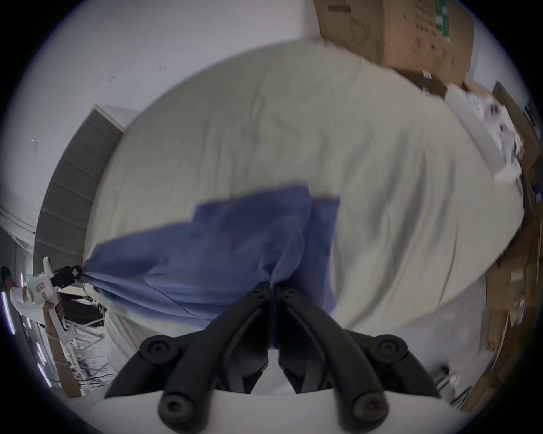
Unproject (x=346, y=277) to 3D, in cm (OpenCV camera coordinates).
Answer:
(8.4, 6.7, 16.0)

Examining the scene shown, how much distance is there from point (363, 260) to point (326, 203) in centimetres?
8.2

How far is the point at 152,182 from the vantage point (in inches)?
12.47

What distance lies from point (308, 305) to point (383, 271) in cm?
13.3

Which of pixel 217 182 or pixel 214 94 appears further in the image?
pixel 214 94

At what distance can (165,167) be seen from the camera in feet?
1.043

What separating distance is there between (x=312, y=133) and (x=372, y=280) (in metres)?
0.232

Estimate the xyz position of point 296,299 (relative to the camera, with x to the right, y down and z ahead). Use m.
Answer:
(0.014, 0.045, 0.081)

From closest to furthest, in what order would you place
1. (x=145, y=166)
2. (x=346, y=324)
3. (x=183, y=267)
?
(x=346, y=324), (x=183, y=267), (x=145, y=166)

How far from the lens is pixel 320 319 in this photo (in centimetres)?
6.4

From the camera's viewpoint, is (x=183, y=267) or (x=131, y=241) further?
(x=131, y=241)

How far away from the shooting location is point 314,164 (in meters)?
0.217

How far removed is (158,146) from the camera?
0.372 metres

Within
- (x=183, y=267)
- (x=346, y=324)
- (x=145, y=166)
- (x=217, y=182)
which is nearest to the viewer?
(x=346, y=324)

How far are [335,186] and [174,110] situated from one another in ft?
2.078

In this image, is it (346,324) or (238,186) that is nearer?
(346,324)

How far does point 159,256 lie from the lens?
0.238 metres

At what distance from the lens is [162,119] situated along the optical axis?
0.458 meters

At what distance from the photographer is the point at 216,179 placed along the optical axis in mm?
253

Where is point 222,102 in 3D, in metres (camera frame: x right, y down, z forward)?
(-0.129, -0.306, 0.347)

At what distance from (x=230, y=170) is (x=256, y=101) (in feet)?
0.649

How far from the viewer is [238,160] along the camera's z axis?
0.253m
